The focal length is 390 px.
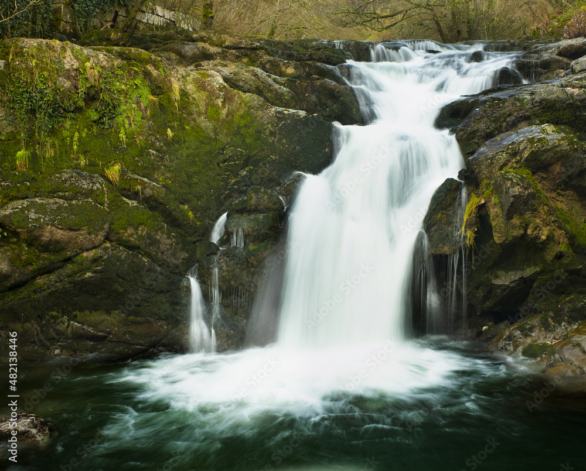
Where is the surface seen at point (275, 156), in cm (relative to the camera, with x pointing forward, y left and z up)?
(780, 36, 159)

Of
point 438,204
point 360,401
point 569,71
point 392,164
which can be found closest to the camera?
point 360,401

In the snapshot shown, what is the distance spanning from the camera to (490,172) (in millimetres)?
6418

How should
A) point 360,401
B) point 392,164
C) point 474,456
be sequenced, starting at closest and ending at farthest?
point 474,456, point 360,401, point 392,164

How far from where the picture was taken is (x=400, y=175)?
312 inches

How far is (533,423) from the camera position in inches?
165

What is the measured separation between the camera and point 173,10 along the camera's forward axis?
1223 cm

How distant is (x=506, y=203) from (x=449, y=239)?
39.8 inches

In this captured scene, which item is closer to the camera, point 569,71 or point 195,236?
point 195,236

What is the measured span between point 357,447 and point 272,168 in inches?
207

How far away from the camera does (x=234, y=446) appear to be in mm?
4043

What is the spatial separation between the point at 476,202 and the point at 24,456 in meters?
6.65

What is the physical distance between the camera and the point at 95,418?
14.8ft

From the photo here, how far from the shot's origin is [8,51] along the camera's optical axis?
20.6 ft

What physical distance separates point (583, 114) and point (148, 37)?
1011cm

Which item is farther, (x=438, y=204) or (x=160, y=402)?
(x=438, y=204)

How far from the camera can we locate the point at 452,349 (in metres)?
6.43

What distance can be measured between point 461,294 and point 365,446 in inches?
143

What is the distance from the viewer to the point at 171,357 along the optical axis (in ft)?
20.6

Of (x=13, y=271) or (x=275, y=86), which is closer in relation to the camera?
(x=13, y=271)

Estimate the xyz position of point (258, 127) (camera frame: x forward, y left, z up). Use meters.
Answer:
(7.86, 0.71, 2.19)

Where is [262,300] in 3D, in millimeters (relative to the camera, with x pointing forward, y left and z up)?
(6699, 522, -1125)

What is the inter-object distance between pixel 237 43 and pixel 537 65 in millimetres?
8671
